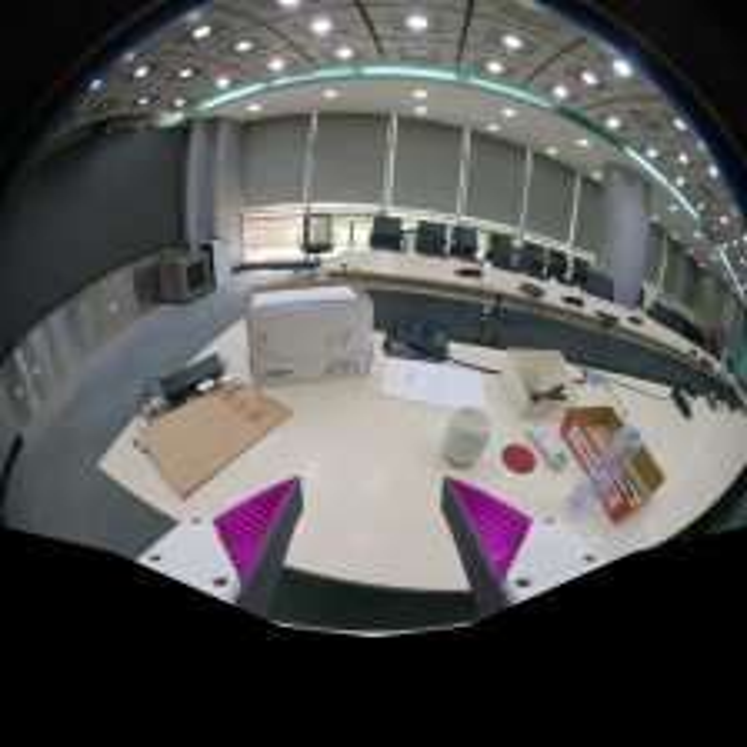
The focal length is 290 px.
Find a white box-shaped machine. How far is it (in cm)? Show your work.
Position in the image: (308, 331)
Endpoints: (248, 333), (371, 333)
Size in pixels = 371 - 248 = 123 px
Real size ≈ 31.0 cm
Distance = focal length · real size / size in pixels = 290 · 31.0 / 123 = 73.1 cm
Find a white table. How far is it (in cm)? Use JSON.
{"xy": [351, 451], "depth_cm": 58.9}
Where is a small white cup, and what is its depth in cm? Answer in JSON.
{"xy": [468, 438], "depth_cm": 52.5}
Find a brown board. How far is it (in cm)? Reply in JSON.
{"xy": [215, 435], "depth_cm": 57.4}
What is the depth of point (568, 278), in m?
4.989
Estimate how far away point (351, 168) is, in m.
4.158
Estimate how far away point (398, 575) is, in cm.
36.9
